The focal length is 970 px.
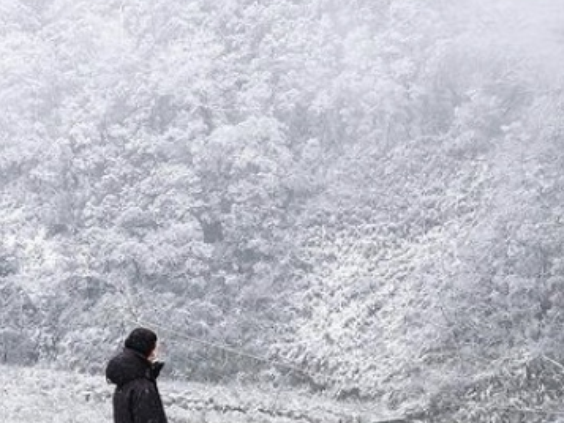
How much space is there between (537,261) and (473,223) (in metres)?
8.33

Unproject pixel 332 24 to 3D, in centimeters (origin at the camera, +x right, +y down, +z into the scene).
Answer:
(297, -1134, 6029)

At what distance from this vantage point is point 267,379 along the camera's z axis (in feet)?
131

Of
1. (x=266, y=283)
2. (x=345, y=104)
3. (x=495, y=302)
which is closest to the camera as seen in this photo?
(x=495, y=302)

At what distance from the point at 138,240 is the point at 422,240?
13.9m

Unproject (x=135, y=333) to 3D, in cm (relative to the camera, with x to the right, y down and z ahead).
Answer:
(-82, 68, 536)

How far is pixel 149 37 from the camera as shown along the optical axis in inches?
2501

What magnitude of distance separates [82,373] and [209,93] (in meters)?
21.6

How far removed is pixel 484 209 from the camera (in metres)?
42.2

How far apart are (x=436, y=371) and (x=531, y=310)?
393 cm

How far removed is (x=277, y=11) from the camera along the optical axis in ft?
206

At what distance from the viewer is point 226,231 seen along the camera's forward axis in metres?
49.0

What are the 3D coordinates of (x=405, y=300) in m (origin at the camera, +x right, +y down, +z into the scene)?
(4.86, 3.58, 39.94)

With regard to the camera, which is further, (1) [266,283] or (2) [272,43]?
(2) [272,43]

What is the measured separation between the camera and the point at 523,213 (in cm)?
3604

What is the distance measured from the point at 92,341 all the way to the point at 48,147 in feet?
54.8

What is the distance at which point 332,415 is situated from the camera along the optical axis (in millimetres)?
33317

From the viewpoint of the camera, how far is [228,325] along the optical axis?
43.9 m

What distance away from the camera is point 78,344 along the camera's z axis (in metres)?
42.7

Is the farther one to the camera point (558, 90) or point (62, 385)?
point (558, 90)

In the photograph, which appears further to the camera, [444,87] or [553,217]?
[444,87]

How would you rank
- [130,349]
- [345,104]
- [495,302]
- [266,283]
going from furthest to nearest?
[345,104]
[266,283]
[495,302]
[130,349]

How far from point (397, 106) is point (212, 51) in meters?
13.2
